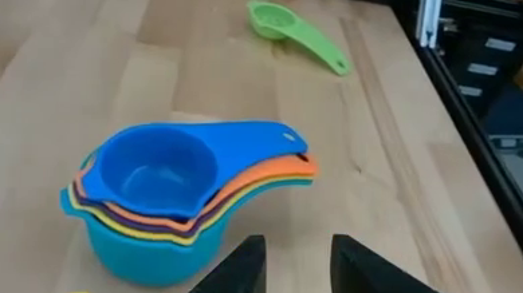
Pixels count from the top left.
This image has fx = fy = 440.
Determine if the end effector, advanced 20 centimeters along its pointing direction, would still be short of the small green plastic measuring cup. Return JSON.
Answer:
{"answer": true}
